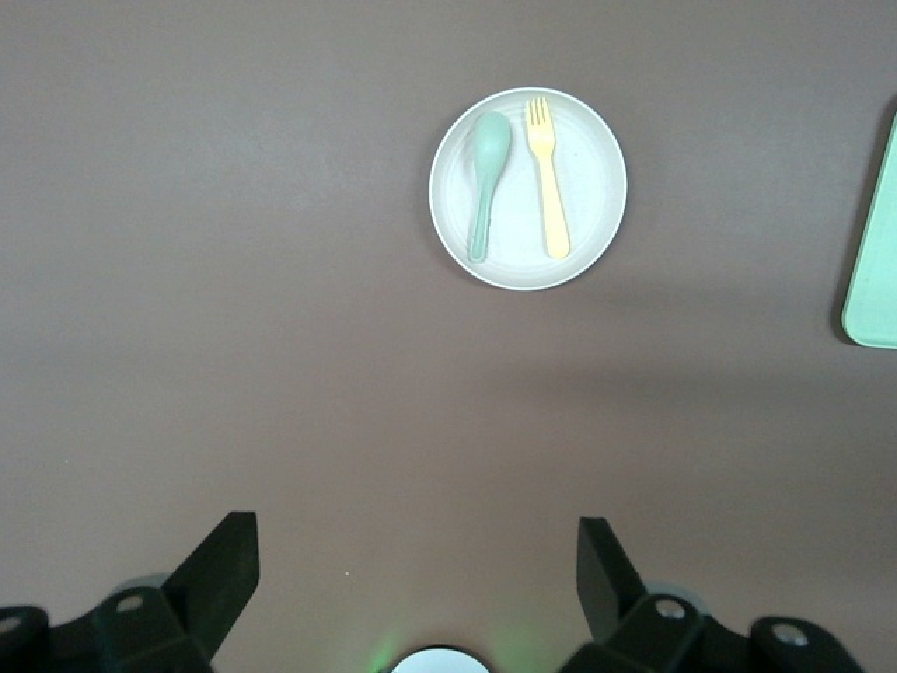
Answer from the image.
Is the pale green tray located at (871, 309)'s pixel x-coordinate greater than half the image width? Answer in JSON.

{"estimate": "yes"}

Is the pale green tray located at (871, 309) closest to the left or right edge of the photo? Answer in JSON.

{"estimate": "right"}

If the round off-white plate located at (590, 167) were pushed sideways toward the image's nearest edge, would it go right or left? Answer in JSON.

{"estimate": "right"}

